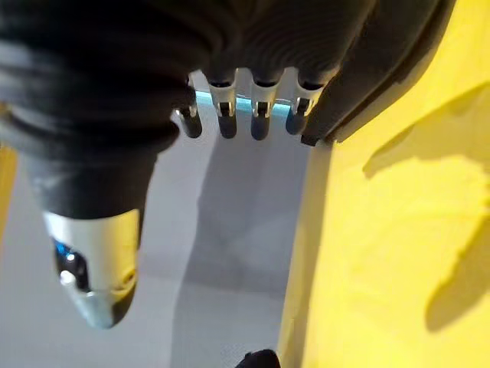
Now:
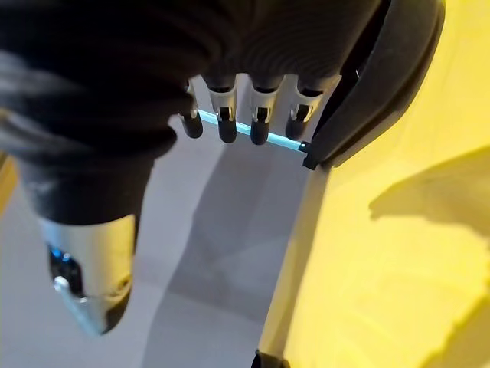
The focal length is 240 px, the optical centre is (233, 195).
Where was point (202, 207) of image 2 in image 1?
[207, 194]
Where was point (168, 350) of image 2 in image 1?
[193, 335]
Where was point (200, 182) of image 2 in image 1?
[201, 170]
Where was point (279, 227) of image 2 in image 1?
[286, 204]
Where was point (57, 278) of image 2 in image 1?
on the gripper
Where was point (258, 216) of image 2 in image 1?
[264, 196]
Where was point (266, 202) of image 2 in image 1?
[271, 180]
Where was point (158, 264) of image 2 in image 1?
[172, 256]
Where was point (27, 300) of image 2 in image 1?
[54, 304]
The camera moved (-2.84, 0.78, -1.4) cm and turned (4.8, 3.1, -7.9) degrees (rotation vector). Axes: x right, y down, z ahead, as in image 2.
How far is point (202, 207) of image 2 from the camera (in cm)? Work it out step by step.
Same point in image 1: (207, 194)
Lens distortion: small
With the camera's turn undone = (207, 194) rotated by (-4.8, -3.1, 7.9) degrees = (193, 210)
Shift in x = 193 - 202 = -9 px, too small to triangulate
Estimated depth: about 77.1 cm
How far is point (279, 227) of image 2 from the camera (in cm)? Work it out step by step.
Same point in image 1: (286, 204)
Lens distortion: small
With the camera's turn undone = (286, 204) rotated by (-4.8, -3.1, 7.9) degrees = (270, 230)
Shift in x = 270 - 279 = -9 px, too small to triangulate
Estimated depth: about 76.1 cm
